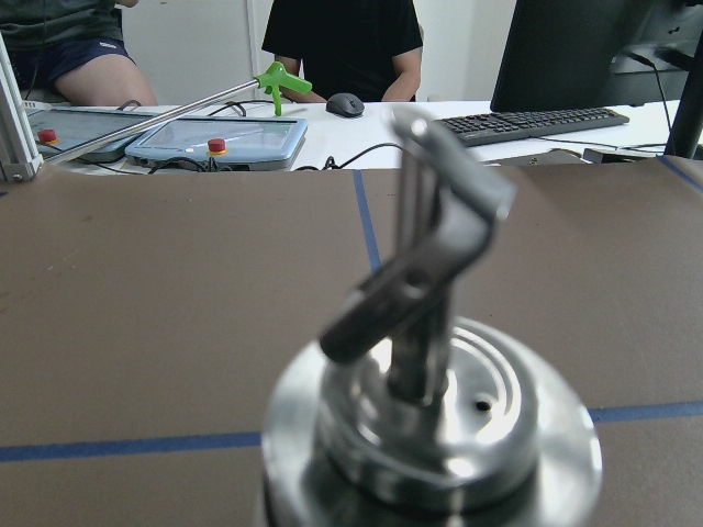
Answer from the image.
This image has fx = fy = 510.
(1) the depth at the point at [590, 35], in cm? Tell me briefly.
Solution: Relative to the camera, the point at [590, 35] sits at a depth of 69.1 centimeters.
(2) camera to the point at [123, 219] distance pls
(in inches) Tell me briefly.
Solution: The point at [123, 219] lies at roughly 20.4 inches from the camera.
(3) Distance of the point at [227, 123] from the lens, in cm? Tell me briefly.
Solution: The camera is separated from the point at [227, 123] by 102.5 centimeters.
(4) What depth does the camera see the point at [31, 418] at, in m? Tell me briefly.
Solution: The depth of the point at [31, 418] is 0.302 meters.
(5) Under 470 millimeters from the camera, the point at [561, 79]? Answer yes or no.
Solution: No.
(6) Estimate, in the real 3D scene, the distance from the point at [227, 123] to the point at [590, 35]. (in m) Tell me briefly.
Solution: Straight-line distance, the point at [227, 123] to the point at [590, 35]: 0.666 meters.
